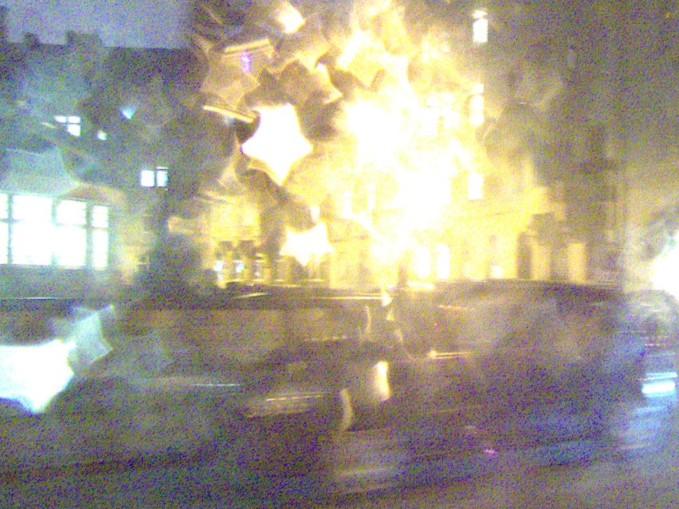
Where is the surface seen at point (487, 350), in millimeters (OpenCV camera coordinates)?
(1087, 673, 4902)

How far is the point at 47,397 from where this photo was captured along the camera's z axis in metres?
7.21

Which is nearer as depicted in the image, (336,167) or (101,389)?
(101,389)

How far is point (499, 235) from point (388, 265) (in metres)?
11.9

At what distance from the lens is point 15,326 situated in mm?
7126

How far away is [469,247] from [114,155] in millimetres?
36667

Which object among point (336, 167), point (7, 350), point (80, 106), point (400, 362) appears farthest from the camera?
point (80, 106)

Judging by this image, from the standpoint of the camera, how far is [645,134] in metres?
22.6

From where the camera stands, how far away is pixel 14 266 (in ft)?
83.3

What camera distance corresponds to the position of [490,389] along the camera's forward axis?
4852 mm

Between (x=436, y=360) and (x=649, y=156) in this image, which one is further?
(x=649, y=156)

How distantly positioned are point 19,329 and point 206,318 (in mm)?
1793

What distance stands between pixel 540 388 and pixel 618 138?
21.2 m

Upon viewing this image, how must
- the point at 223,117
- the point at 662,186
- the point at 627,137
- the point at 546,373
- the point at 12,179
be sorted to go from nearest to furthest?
the point at 546,373 → the point at 223,117 → the point at 662,186 → the point at 627,137 → the point at 12,179

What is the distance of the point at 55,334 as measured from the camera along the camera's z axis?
7356 mm

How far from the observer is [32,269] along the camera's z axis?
25.6 m

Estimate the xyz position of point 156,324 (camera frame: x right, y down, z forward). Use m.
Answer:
(-1.92, 0.73, 7.60)

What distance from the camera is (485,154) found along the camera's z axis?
31506 mm

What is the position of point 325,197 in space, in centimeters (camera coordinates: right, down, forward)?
(-82, -390, 5004)

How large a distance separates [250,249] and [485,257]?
26.2 meters

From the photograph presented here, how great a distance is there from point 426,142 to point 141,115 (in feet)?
105

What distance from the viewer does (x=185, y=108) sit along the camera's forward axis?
12137 millimetres

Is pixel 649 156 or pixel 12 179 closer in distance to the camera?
pixel 649 156
